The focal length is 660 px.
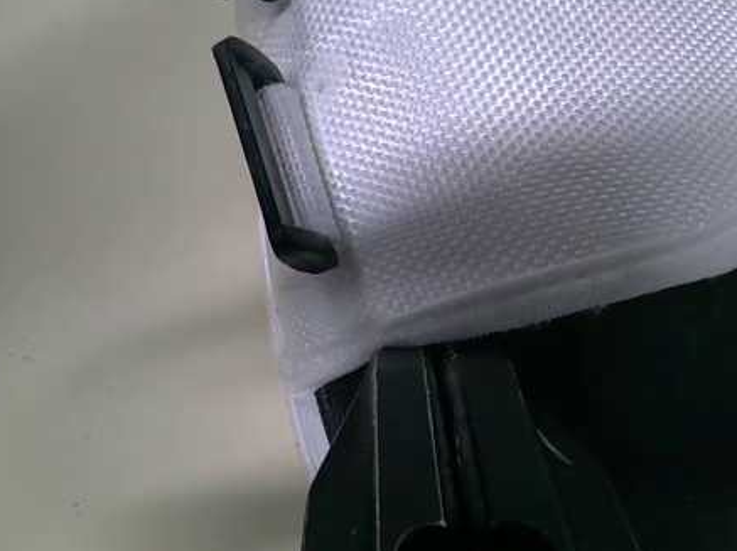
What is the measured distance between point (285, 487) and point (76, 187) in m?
0.079

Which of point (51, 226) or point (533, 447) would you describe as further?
point (51, 226)

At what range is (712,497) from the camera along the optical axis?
0.336 ft

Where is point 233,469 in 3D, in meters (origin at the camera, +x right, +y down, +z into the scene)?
(-0.024, 0.035, 0.119)

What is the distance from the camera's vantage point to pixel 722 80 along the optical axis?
0.095m

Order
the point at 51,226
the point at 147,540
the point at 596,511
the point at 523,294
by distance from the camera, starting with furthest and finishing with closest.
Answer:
the point at 51,226 > the point at 147,540 > the point at 523,294 > the point at 596,511

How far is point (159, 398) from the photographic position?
0.408 feet

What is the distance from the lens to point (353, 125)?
0.317ft

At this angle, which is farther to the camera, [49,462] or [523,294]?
[49,462]

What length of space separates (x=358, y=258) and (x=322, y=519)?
1.59 inches

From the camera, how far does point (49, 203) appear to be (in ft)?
0.469

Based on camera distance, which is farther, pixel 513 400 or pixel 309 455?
pixel 309 455

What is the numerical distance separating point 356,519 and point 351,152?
0.174 feet

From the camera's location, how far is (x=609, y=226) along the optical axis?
0.292ft

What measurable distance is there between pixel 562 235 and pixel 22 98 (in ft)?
0.426

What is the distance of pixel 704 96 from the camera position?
0.309 ft

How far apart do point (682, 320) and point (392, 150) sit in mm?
56

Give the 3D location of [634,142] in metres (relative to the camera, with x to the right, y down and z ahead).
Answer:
(0.037, -0.018, 0.091)

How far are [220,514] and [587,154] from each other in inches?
3.36

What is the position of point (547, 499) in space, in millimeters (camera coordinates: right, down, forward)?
(17, 21, 61)

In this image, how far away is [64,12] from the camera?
168 mm

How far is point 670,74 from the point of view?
0.094 m

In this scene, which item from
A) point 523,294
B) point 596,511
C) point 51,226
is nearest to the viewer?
point 596,511
